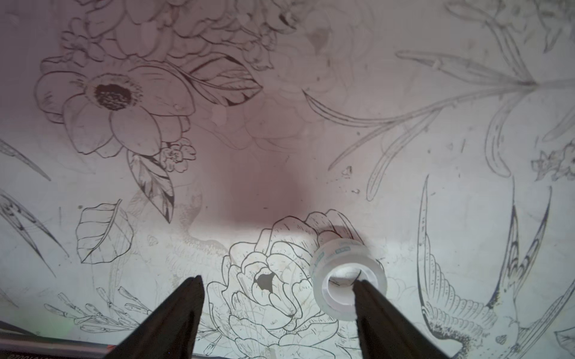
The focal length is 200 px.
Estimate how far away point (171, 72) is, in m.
0.120
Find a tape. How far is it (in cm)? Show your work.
Pixel: (342, 263)
Endpoints: (316, 301), (370, 255)
Size in the image = √((370 - 316)² + (301 - 255)²) = 71 px
Real size ≈ 4.5 cm
Depth = focal length × real size / size in the image = 200 × 4.5 / 71 = 12.7 cm
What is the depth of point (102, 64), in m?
0.120
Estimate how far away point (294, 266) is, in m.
0.145
